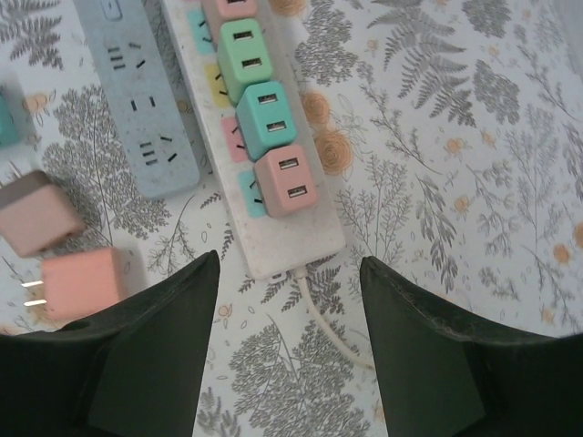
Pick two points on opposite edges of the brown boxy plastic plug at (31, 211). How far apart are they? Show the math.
Actual span ~ 4.7 cm
Endpoints: (12, 182), (54, 246)
Span in pixels = sqrt((54 - 12)**2 + (246 - 182)**2) = 77 px
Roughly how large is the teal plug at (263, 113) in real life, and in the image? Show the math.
Actual span ~ 4.0 cm
Endpoints: (255, 85), (274, 147)
Span in pixels = sqrt((274 - 255)**2 + (147 - 85)**2) = 65 px
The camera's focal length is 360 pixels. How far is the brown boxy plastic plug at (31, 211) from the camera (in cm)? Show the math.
Distance from the camera = focal length * actual span / span in pixels = 360 * 4.7 / 77 = 22.0 cm
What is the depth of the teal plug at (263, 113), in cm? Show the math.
Distance from the camera = focal length * actual span / span in pixels = 360 * 4.0 / 65 = 22.2 cm
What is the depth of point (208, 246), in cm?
27.8
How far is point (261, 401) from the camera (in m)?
0.28
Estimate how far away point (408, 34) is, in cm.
35.0
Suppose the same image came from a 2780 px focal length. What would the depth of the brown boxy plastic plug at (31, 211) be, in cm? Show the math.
Distance from the camera = focal length * actual span / span in pixels = 2780 * 4.7 / 77 = 169.7 cm
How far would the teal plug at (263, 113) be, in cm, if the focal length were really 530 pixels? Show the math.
Distance from the camera = focal length * actual span / span in pixels = 530 * 4.0 / 65 = 32.6 cm
